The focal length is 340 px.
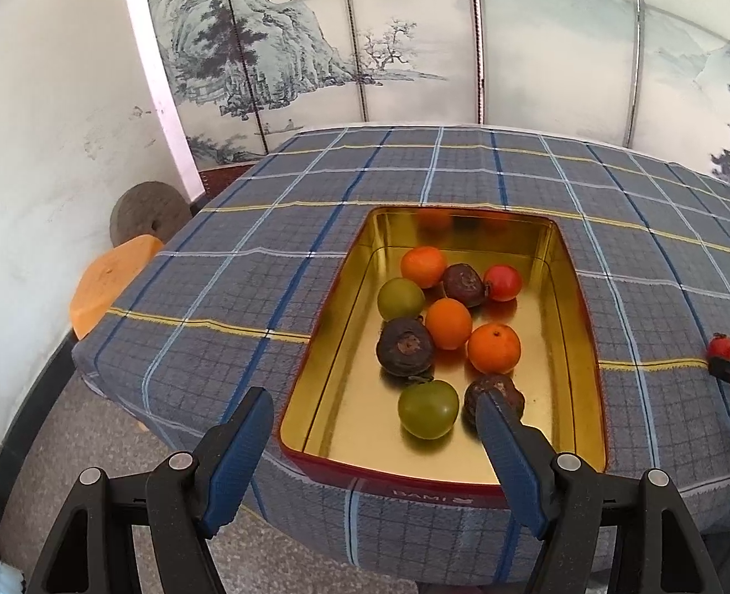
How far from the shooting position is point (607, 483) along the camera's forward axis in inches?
2.38

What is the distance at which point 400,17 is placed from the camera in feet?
2.690

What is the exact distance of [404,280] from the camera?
0.840ft

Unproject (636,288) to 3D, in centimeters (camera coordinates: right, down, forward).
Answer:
(26.9, -0.9, 25.8)

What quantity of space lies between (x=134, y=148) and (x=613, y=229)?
6.027ft

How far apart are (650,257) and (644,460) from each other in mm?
249

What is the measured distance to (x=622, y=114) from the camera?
0.697 meters

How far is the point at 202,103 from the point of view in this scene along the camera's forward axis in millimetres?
1295

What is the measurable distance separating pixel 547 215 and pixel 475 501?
0.337 metres

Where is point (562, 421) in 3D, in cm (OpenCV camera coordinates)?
(13.1, 8.3, 18.9)

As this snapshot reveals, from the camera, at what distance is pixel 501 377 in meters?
0.197

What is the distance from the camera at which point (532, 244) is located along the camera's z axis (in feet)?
0.962

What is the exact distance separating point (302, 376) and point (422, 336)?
8.4 cm

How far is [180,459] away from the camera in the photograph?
0.231 feet

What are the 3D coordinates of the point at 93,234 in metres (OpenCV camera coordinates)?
(-1.226, -0.282, 1.150)

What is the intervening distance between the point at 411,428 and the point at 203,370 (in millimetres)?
181

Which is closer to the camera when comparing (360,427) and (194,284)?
(360,427)

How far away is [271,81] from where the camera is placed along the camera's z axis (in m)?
1.166

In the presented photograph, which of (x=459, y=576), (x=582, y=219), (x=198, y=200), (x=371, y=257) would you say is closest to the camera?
(x=459, y=576)

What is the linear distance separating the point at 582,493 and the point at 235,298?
0.321 metres

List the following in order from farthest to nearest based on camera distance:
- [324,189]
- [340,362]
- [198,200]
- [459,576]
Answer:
[198,200] > [324,189] > [340,362] > [459,576]

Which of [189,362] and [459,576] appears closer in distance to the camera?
[459,576]

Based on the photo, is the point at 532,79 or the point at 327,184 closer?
the point at 327,184
